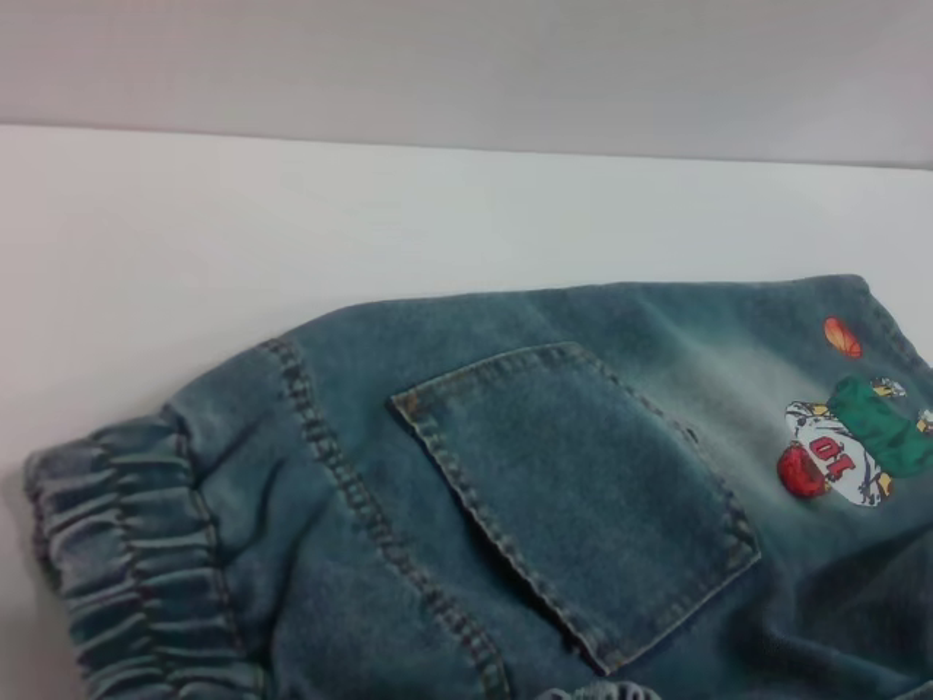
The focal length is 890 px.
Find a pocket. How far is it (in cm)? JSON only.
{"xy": [598, 496], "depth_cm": 34.0}
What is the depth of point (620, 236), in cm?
47.4
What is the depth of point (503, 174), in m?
0.459
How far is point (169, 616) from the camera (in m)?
0.228
